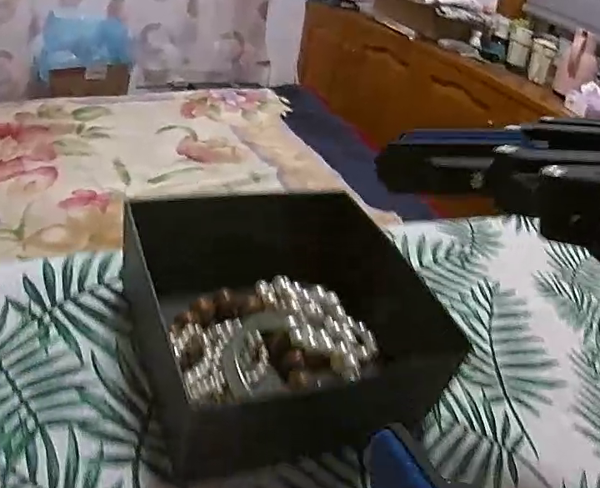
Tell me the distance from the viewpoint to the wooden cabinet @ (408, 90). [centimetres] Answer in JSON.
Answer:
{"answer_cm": 175.6}
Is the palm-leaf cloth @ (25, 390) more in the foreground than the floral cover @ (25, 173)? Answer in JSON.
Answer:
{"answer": true}
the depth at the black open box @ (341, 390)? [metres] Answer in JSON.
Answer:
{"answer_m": 0.180}
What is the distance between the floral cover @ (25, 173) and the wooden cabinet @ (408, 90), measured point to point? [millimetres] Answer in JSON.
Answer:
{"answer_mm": 1334}
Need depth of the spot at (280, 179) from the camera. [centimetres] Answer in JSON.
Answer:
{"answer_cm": 105.1}
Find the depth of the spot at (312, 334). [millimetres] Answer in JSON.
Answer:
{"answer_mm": 240}
